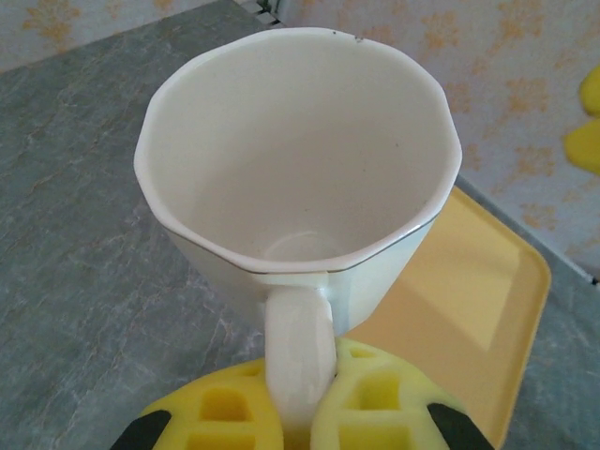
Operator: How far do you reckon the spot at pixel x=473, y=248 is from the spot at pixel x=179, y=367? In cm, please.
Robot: 35.0
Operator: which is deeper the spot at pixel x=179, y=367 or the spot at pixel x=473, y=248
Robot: spot at pixel x=473, y=248
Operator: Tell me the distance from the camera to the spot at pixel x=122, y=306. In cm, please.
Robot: 29.8
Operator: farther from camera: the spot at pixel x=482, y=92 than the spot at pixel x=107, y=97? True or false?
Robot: True.
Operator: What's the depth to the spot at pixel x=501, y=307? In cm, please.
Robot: 40.9
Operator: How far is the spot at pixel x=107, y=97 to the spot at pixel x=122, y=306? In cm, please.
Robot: 23.5
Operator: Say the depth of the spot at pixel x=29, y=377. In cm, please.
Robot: 25.7
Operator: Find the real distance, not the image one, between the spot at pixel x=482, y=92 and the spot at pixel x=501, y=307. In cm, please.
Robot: 29.3
